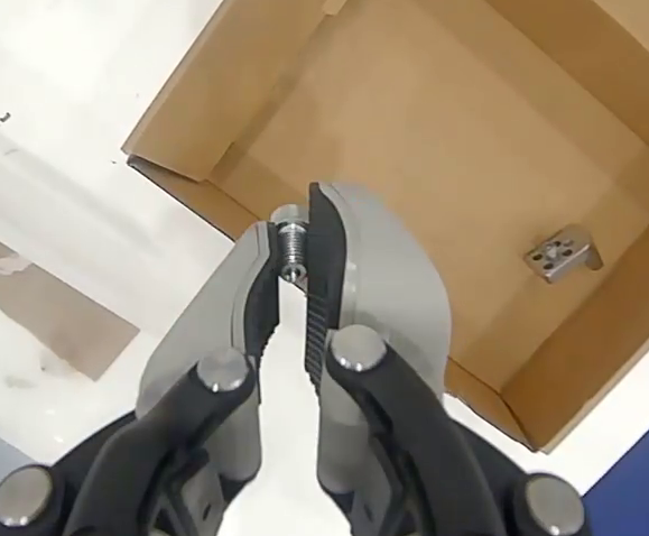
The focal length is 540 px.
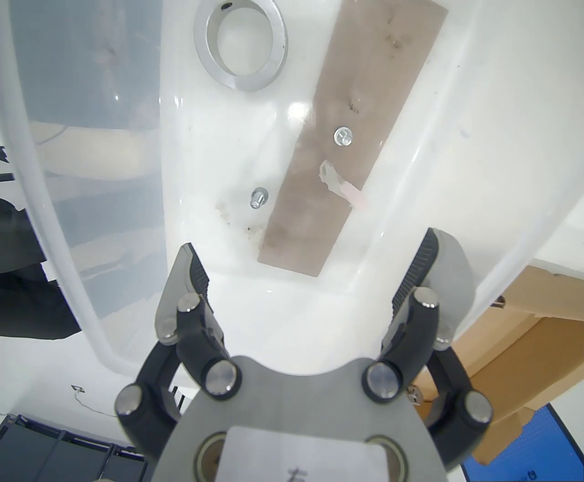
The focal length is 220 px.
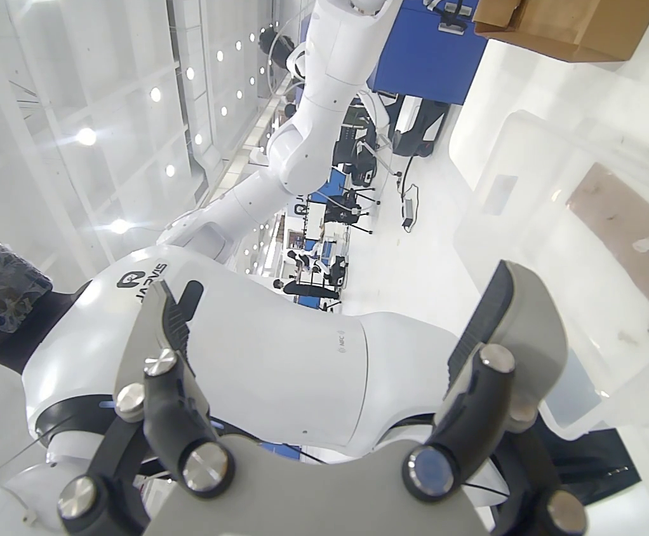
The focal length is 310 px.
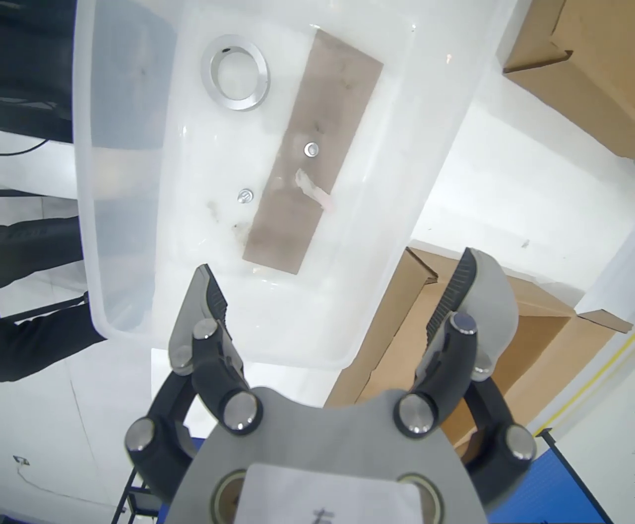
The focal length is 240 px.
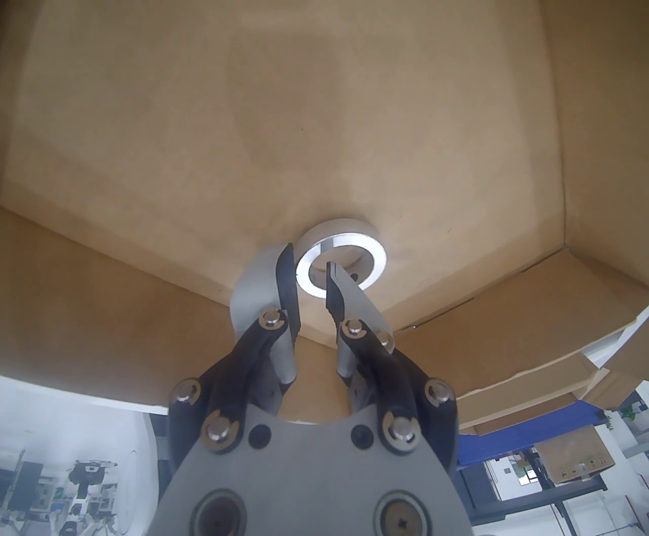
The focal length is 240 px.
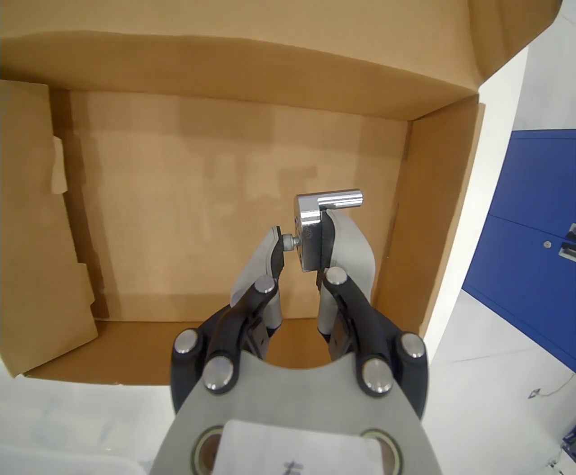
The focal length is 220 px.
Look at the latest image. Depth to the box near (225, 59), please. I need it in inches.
Close to 4.2 inches.

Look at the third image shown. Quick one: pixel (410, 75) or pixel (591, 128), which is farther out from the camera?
Farther: pixel (410, 75)

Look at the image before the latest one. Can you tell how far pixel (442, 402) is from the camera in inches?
2.8 inches from the camera.

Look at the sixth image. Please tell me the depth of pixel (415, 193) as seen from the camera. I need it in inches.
I'd estimate 7.1 inches.

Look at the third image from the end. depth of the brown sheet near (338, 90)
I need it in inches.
I'd say 7.7 inches.

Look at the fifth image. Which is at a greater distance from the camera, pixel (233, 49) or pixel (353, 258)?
Pixel (353, 258) is deeper.

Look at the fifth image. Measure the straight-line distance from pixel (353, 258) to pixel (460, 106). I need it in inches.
The distance is about 3.4 inches.

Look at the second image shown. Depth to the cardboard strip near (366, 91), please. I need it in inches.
That's 5.4 inches.

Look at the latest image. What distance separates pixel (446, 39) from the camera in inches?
Its depth is about 4.4 inches.

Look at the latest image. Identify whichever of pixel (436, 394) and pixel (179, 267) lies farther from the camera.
Pixel (436, 394) is the more distant one.

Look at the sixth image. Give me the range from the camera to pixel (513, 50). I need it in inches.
That's 4.0 inches.

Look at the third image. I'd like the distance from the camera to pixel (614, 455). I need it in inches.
It's 11.8 inches away.

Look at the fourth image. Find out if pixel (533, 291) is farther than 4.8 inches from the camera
Yes

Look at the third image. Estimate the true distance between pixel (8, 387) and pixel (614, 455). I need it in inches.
They're about 160.0 inches apart.

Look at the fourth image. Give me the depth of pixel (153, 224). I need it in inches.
It's roughly 8.7 inches from the lens.

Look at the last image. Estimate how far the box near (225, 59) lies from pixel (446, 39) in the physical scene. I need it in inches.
~4.8 inches

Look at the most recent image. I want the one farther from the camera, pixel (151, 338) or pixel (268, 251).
Probably pixel (151, 338).

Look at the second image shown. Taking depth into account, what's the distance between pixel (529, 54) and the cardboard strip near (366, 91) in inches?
About 4.2 inches.

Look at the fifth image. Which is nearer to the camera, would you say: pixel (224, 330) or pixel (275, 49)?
Pixel (275, 49) is nearer the lens.

